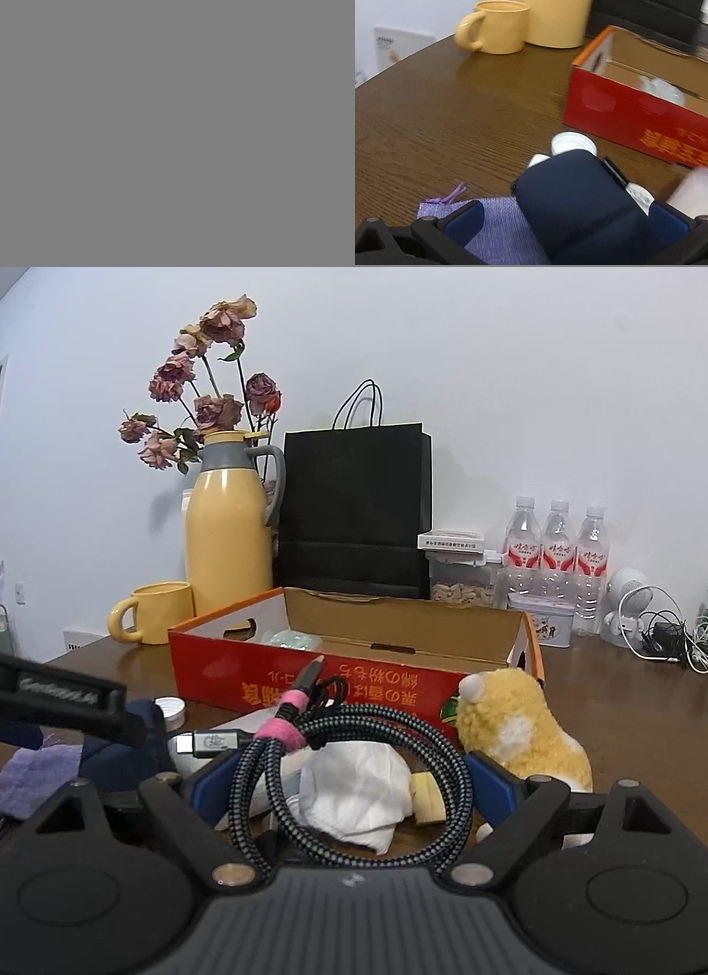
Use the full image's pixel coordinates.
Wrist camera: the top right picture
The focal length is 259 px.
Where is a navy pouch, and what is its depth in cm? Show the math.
Pixel: (575, 202)
Endpoints: (538, 241), (627, 193)
Span in pixels = √((627 - 538)² + (241 - 193)²) = 101 px
Physical span ≈ 6.8 cm
Distance from the camera = focal length · physical span / span in pixels = 259 · 6.8 / 101 = 17.4 cm
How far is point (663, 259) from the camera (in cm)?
6.8
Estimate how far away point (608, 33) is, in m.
0.38
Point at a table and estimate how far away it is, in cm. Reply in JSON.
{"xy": [413, 122], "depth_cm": 24.5}
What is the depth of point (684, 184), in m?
0.20
